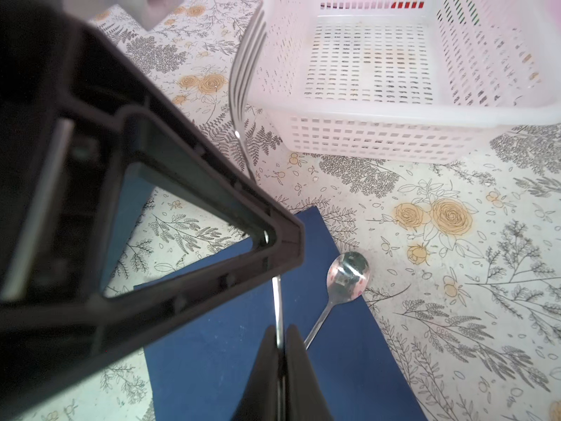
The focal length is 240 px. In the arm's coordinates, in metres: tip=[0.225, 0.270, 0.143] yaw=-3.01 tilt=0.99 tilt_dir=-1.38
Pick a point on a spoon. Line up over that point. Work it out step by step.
Spoon: at (348, 275)
Where the gripper would land: (295, 345)
Error right in the picture ≈ 0.050 m
Error up in the picture ≈ 0.052 m
Picture right, in the arm's axes = (cos(yaw), sin(yaw)) = (cos(-3.01), sin(-3.01)) = (-0.991, -0.131)
Picture up, in the arm's axes = (-sin(yaw), cos(yaw)) = (0.131, -0.991)
Move = error right * picture right + error up * picture up = 0.050 * (-0.991, -0.131) + 0.052 * (0.131, -0.991) = (-0.043, -0.058) m
New position = tip + move = (0.225, 0.270) + (-0.043, -0.058) = (0.182, 0.212) m
Length of the move = sqrt((-0.043)^2 + (-0.058)^2) = 0.072 m
Lined up before moving (within 0.02 m)? 0.072 >= 0.02, so no
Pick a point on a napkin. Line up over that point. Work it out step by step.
Napkin: at (201, 361)
Where the gripper would land: (295, 345)
Error right in the picture ≈ -0.083 m
Error up in the picture ≈ -0.011 m
Picture right, in the arm's axes = (cos(yaw), sin(yaw)) = (cos(-3.01), sin(-3.01)) = (-0.991, -0.131)
Picture up, in the arm's axes = (-sin(yaw), cos(yaw)) = (0.131, -0.991)
Move = error right * picture right + error up * picture up = -0.083 * (-0.991, -0.131) + (-0.011) * (0.131, -0.991) = (0.081, 0.022) m
New position = tip + move = (0.225, 0.270) + (0.081, 0.022) = (0.306, 0.292) m
Length of the move = sqrt(0.081^2 + 0.022^2) = 0.084 m
Lined up before moving (within 0.02 m)? 0.084 >= 0.02, so no
